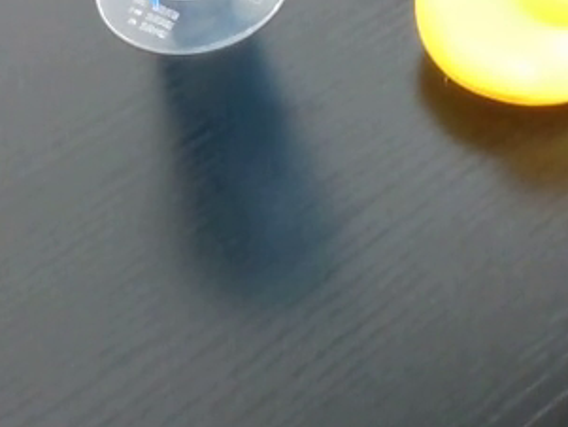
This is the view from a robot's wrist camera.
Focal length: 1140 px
Compare the depth of the spot at pixel column 461, row 106 and the spot at pixel column 451, row 324; which is closer to the camera?

The spot at pixel column 451, row 324

what is distance of the spot at pixel column 355, row 150 to the camera
[m]

0.265 m

what depth is the spot at pixel column 531, row 397 at
[m]

0.222 m

What's the distance to the spot at pixel column 414, row 214 from the camera position (m)?

0.252 m

what depth is the spot at pixel column 259, row 314 at
[m]

0.240 m

Camera-to-spot at pixel column 501, row 299 range (m)?

0.236 m

distance from the spot at pixel column 461, row 106 to the spot at pixel column 259, row 314 (m)?

0.072 m

